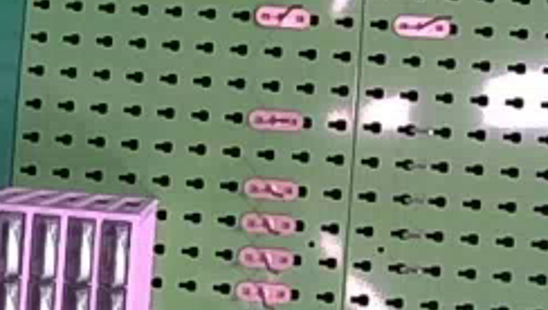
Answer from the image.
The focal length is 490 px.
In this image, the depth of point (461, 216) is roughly 742mm.
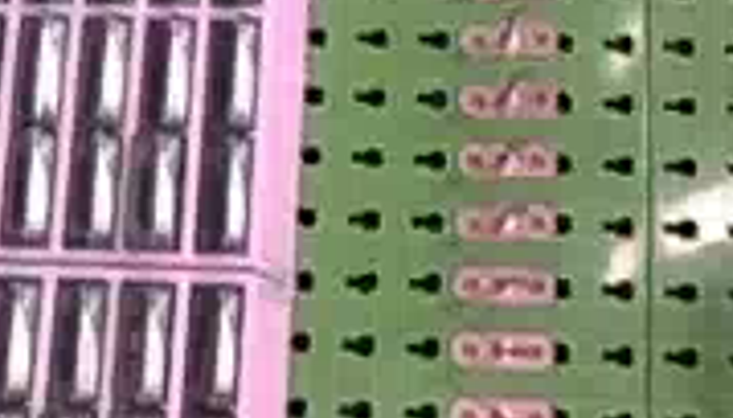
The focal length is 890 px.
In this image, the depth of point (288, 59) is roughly 650mm.
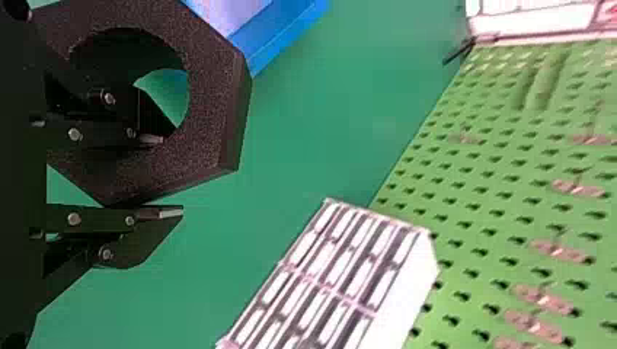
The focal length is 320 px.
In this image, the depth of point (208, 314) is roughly 507mm.
